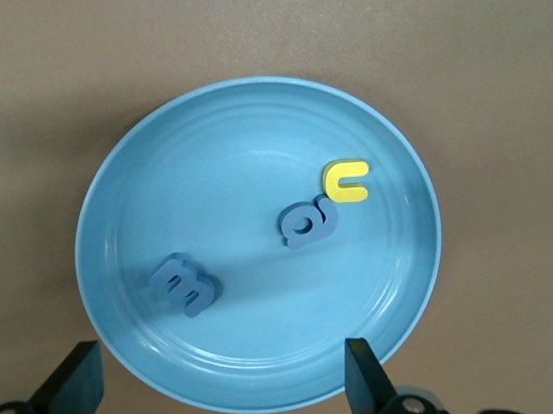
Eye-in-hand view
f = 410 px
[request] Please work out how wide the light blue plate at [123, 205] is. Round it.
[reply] About 0.19 m
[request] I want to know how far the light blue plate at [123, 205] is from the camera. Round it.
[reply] About 0.22 m
